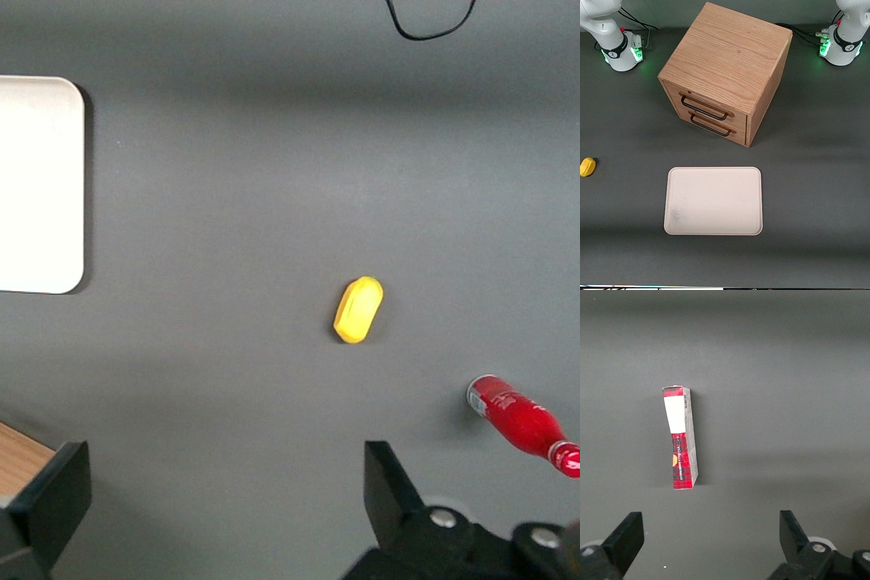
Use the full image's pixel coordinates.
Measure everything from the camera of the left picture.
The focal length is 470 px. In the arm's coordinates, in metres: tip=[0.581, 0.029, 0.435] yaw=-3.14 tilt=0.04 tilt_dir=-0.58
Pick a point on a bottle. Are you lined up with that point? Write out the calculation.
Bottle: at (526, 427)
Spot straight below the gripper: (256, 296)
Gap right in the picture: about 0.277 m
Gap up in the picture: about -0.124 m
Picture right, in the arm's axes = (cos(yaw), sin(yaw)) = (cos(-3.14), sin(-3.14)) = (-1.000, -0.002)
Picture up, in the arm's axes = (-sin(yaw), cos(yaw)) = (0.002, -1.000)
Move = gap right * picture right + gap up * picture up = 0.277 * (-1.000, -0.002) + (-0.124) * (0.002, -1.000) = (-0.277, 0.123) m
Goal = tip + move = (0.581, 0.029) + (-0.277, 0.123) = (0.304, 0.152) m
Distance to move = sqrt((-0.277)^2 + 0.123^2) = 0.303 m
Lined up (within 0.02 m)? 0.303 >= 0.02, so no
